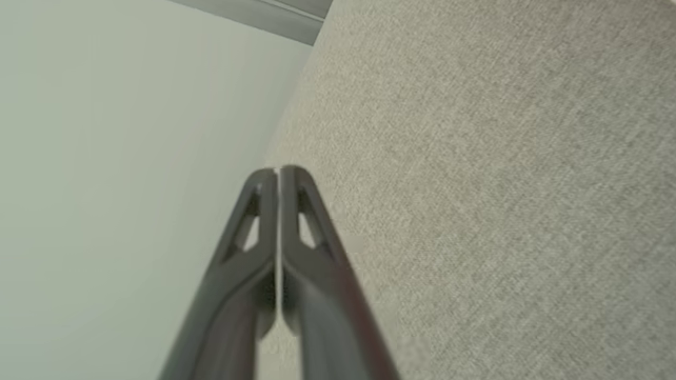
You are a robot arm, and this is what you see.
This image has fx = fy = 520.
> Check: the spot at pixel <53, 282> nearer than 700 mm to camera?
no
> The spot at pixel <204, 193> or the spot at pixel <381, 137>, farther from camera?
the spot at pixel <204, 193>
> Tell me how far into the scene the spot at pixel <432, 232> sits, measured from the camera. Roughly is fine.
232 mm
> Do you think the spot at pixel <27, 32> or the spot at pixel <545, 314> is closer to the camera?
the spot at pixel <545, 314>
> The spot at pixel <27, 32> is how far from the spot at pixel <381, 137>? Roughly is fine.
590 mm
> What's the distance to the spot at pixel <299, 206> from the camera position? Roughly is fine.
95 mm
